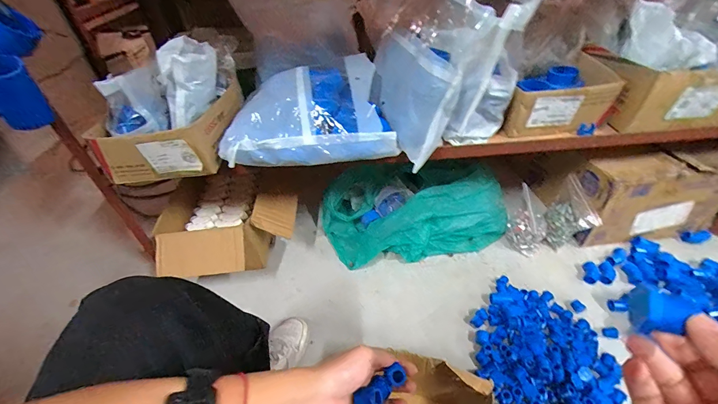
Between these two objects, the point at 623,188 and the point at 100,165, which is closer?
the point at 100,165

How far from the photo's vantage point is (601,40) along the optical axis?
67.1 cm

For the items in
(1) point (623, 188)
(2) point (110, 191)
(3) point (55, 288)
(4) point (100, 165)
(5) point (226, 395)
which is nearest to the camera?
(5) point (226, 395)

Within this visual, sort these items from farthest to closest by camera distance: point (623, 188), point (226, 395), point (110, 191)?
point (623, 188) > point (110, 191) > point (226, 395)

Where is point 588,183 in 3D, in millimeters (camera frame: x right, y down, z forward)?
(543, -44, 791)

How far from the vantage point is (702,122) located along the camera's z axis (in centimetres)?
63.6

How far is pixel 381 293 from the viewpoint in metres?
0.808

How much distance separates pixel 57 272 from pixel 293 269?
0.664 m

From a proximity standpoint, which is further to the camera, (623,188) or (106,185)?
(623,188)

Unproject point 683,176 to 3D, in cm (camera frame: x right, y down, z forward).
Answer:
(69.2, -5.5, 71.3)

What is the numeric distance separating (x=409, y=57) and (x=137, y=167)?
512 mm

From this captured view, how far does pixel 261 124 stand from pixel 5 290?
2.886 ft

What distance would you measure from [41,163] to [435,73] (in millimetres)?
1334

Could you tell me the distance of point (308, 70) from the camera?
70.1cm

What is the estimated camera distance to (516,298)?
75.3 centimetres

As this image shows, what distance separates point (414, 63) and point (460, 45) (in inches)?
3.27

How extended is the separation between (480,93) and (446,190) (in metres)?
0.320

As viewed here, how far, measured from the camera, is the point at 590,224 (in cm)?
78.0

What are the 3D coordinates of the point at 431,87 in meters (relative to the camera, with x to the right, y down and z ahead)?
(0.122, -0.192, 0.562)

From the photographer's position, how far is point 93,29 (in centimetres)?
120.2

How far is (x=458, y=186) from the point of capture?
2.917 feet

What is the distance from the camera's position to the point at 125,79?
504mm
